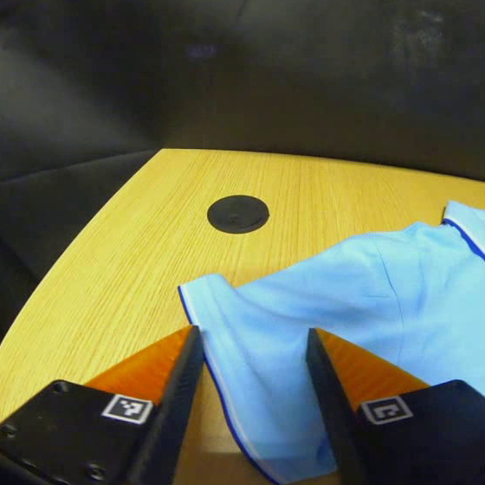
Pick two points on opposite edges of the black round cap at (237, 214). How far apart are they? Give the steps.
Actual size ≈ 5.3 cm
Edge pixels: (207, 214), (268, 214)
Size in pixels = 268 − 207 = 61 px
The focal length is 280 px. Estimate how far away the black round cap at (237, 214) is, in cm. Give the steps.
Depth = focal length × actual size / size in pixels = 280 × 5.3 / 61 = 24.3 cm
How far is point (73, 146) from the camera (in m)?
0.297
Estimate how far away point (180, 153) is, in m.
0.322
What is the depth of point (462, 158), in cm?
27.9
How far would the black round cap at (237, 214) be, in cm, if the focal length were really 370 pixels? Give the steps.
Depth = focal length × actual size / size in pixels = 370 × 5.3 / 61 = 32.1 cm
